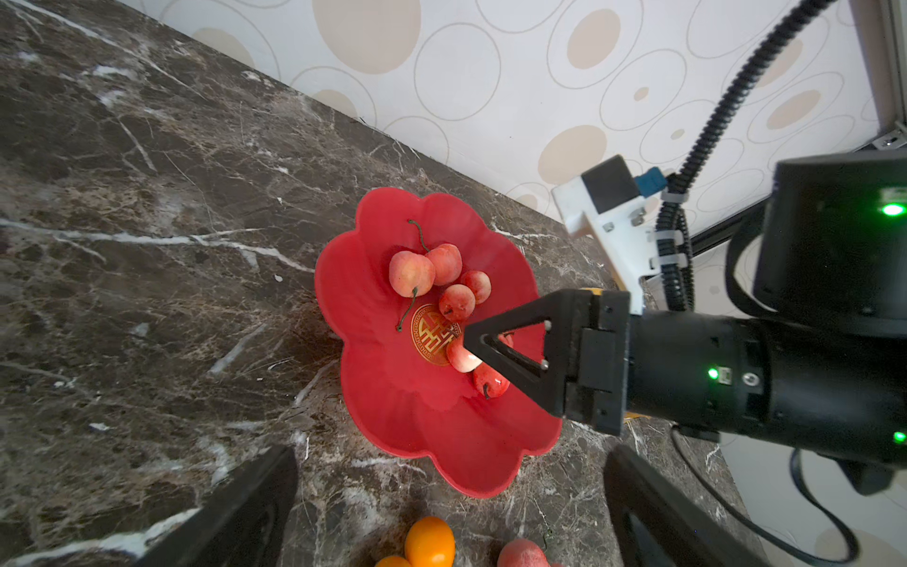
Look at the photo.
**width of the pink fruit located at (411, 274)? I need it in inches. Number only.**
1.6

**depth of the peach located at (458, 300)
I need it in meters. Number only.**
0.309

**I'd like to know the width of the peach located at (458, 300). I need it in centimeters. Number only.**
3.5

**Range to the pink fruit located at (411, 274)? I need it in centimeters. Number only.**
27.9

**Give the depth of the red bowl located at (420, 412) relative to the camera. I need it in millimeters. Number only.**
257

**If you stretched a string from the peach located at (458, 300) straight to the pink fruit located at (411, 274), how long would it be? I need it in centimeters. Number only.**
5.7

